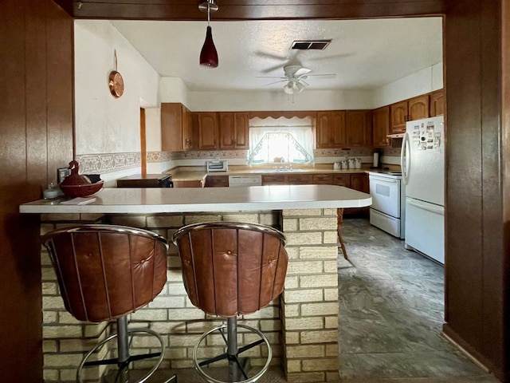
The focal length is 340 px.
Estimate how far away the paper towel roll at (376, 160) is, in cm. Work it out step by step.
Edges: (376, 151), (375, 167)
Real size ≈ 29.8 cm
Size in pixels = √((376 − 375)² + (167 − 151)²) = 16 px
Distance = focal length × real size ÷ size in pixels = 340 × 29.8 ÷ 16 = 633.2 cm
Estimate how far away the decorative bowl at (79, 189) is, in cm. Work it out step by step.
Edges: (60, 189), (103, 184)
Real size ≈ 21.5 cm
Size in pixels = √((103 − 60)² + (189 − 184)²) = 43 px
Distance = focal length × real size ÷ size in pixels = 340 × 21.5 ÷ 43 = 170.0 cm
